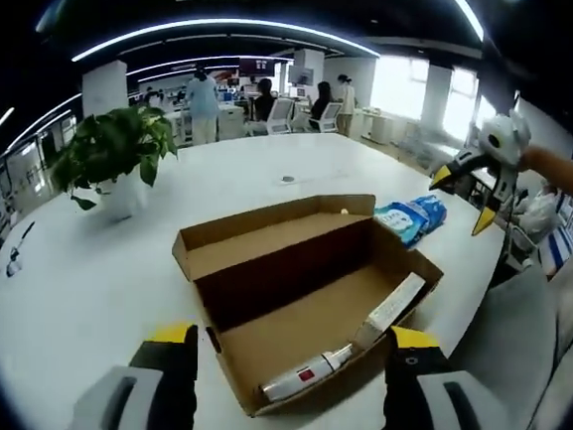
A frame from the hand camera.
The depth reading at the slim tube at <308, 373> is 175 mm.
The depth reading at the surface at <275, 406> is 111 mm.
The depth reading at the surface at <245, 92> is 2778 mm.
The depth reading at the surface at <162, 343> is 70 mm.
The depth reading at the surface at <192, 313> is 258 mm.
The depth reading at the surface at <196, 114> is 2311 mm.
